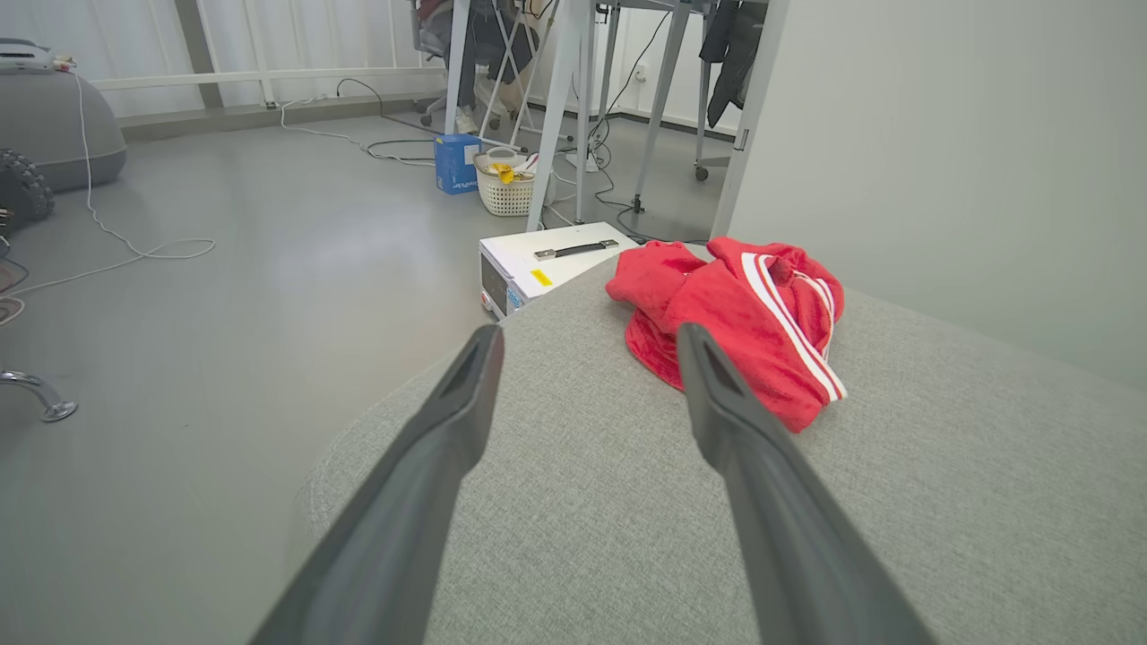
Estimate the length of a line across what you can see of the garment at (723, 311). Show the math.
Real span ≈ 15.7 cm
Edge pixels: (617, 271), (827, 351)
Span in pixels = sqrt((827 - 617)^2 + (351 - 271)^2) = 225 px
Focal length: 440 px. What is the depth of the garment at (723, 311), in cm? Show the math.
Distance from the camera = focal length * real span / span in pixels = 440 * 15.7 / 225 = 30.7 cm
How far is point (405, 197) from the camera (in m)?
1.504
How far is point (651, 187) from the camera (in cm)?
172.2
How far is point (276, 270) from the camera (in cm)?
106.1
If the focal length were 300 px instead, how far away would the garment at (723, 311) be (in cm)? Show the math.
Distance from the camera = focal length * real span / span in pixels = 300 * 15.7 / 225 = 20.9 cm
